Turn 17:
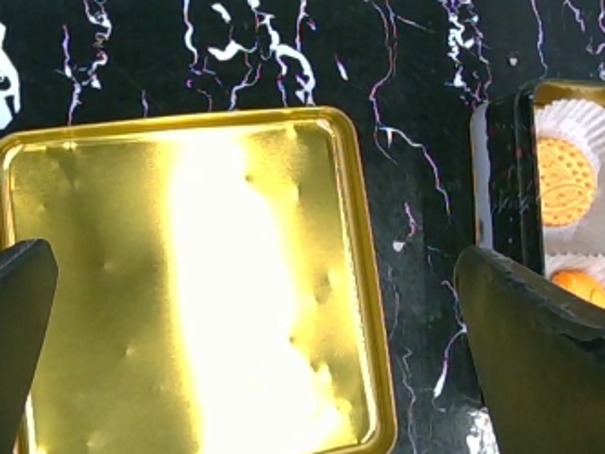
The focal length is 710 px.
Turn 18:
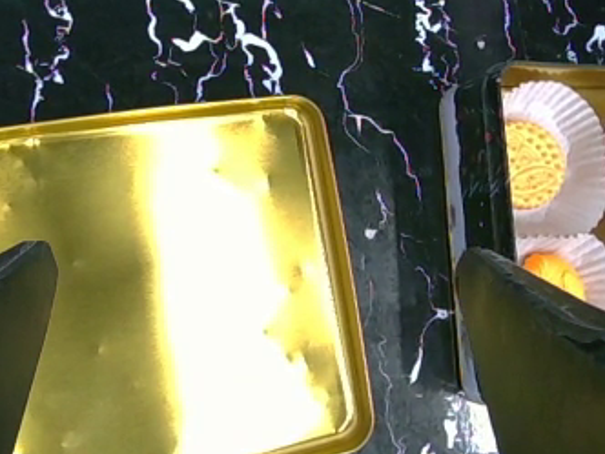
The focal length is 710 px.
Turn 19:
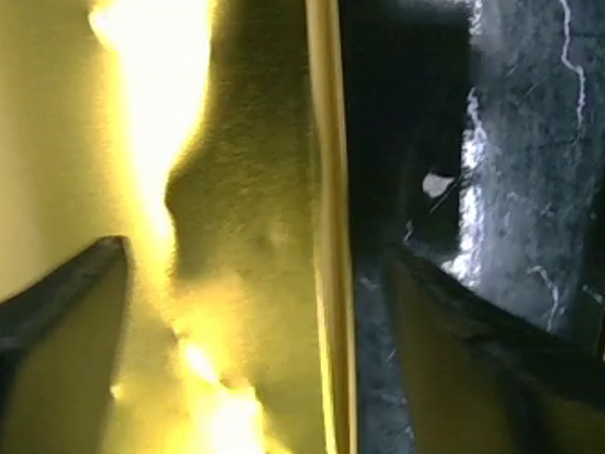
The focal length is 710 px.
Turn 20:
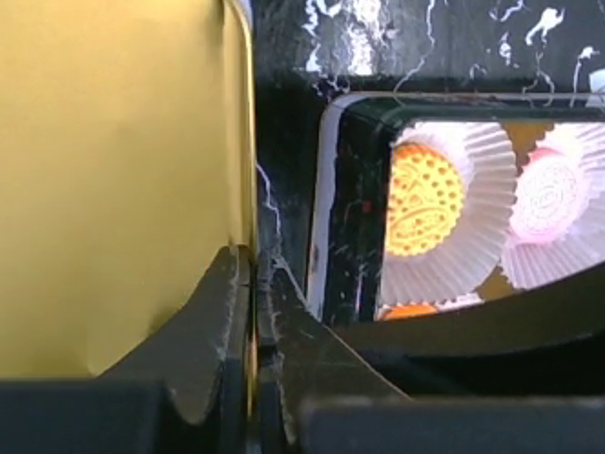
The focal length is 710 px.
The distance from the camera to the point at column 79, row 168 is 14.4 cm.
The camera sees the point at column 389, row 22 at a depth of 29.1 cm.
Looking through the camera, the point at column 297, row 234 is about 30.7 cm away.
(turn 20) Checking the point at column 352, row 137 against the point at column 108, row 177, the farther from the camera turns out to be the point at column 352, row 137.
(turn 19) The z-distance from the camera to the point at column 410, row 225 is 17.0 cm.
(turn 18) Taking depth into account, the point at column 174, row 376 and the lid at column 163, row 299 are 3.6 cm apart.
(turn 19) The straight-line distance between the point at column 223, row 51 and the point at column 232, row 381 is 8.5 cm.
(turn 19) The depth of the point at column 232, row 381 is 18.7 cm.
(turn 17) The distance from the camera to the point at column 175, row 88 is 34.3 cm.
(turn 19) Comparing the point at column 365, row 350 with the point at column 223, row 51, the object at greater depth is the point at column 365, row 350.
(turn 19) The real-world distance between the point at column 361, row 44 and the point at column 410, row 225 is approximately 4.4 cm.
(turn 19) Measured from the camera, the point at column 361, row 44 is 15.5 cm away.
